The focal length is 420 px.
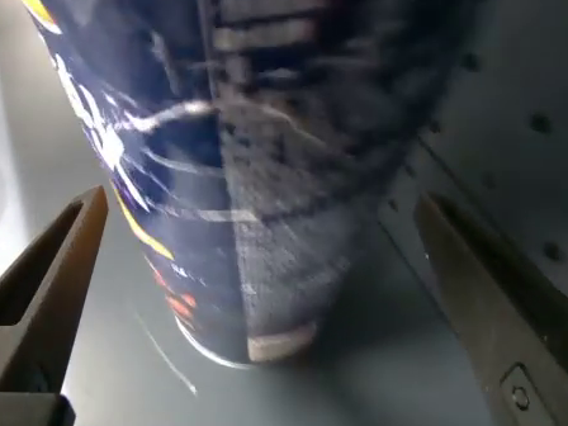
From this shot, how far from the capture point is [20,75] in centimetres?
26.0

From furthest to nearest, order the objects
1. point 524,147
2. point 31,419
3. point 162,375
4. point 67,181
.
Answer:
point 67,181 > point 162,375 > point 524,147 > point 31,419

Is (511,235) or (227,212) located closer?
(227,212)

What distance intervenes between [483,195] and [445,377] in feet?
0.265

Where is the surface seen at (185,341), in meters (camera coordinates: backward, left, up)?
(-0.180, 0.044, -0.057)

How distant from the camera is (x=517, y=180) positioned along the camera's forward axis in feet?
0.438

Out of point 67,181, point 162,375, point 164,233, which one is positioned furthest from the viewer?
point 67,181

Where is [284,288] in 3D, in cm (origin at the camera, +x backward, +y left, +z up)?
(-10.0, 0.0, -1.8)

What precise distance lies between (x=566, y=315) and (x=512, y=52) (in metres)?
0.071

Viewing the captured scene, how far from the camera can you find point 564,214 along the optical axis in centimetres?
12.4

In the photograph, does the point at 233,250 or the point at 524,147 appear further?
the point at 524,147

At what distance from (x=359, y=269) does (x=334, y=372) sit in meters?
0.049

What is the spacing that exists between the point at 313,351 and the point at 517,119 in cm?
11.6

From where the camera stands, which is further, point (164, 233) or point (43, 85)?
point (43, 85)

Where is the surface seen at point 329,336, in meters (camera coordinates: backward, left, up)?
(-0.186, -0.019, -0.054)

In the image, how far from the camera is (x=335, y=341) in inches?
7.28

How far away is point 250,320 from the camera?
0.116 metres

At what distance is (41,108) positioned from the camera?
0.804 feet

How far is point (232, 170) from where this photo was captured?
62mm

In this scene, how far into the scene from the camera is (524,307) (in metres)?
0.085

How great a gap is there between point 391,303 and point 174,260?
13.1 cm

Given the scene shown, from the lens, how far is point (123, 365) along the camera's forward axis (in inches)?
6.78
